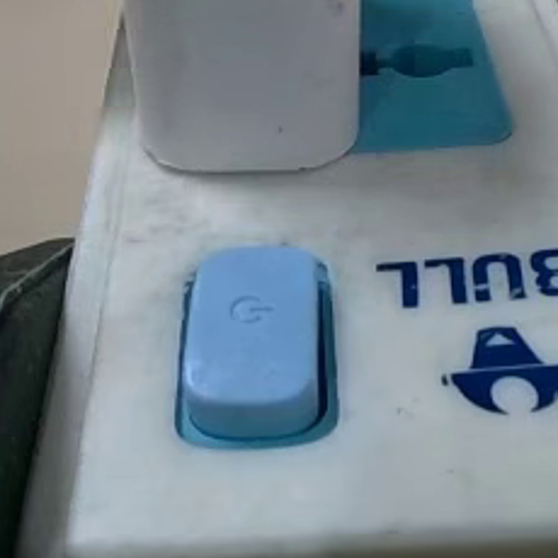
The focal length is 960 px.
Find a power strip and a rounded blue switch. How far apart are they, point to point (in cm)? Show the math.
Power strip: pixel (532, 464), depth ≈ 6.9 cm
Rounded blue switch: pixel (253, 379), depth ≈ 7.2 cm
Gap across the image ≈ 2.1 cm
Depth gap = 7.2 − 6.9 = 0.3 cm
Distance = √(gap across the image² + depth gap²) = √(2.1² + 0.3²) = 2.1 cm
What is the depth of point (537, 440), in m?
0.071
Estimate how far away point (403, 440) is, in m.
0.072
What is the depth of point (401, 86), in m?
0.102
